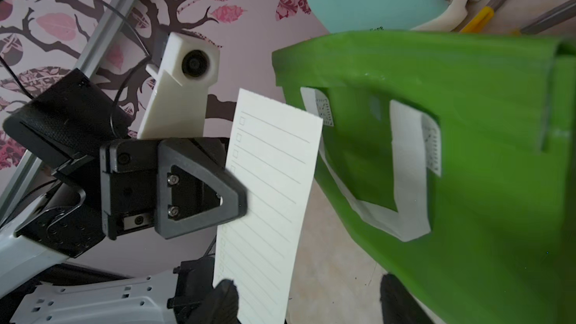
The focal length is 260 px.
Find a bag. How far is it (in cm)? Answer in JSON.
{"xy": [535, 209], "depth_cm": 9.8}
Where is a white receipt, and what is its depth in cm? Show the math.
Position in the image: (274, 140)
Edges: (239, 320), (282, 103)
Size in the image = sqrt((282 - 239)^2 + (320 - 103)^2) = 221 px
Actual size: about 13.6 cm
Distance from the camera = focal length * actual size / size in the image = 260 * 13.6 / 221 = 16.0 cm
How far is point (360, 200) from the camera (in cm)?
24.7
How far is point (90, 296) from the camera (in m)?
0.373
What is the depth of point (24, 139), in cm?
21.0
